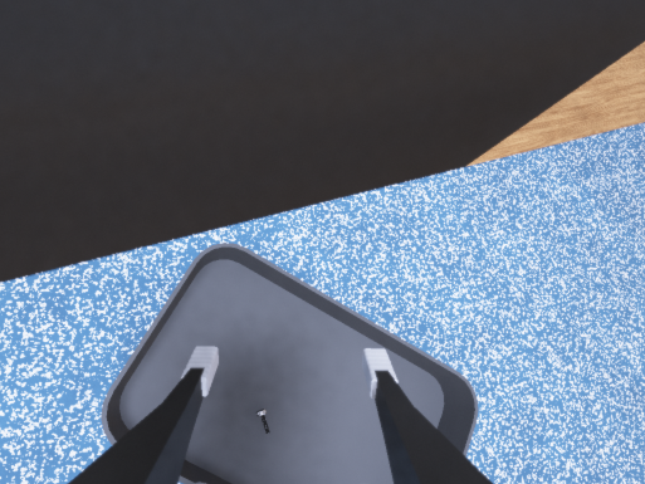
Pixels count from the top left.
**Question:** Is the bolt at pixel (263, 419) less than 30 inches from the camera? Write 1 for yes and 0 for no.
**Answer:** 1

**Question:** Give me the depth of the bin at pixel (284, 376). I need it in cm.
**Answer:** 35.6 centimetres

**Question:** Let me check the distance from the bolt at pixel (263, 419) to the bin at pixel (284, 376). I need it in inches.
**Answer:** 1.7 inches

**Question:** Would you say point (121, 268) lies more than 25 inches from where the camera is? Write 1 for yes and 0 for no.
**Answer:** 0

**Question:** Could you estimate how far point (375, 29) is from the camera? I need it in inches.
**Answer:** 17.1 inches

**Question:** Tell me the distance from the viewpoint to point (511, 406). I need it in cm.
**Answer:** 42.8 centimetres

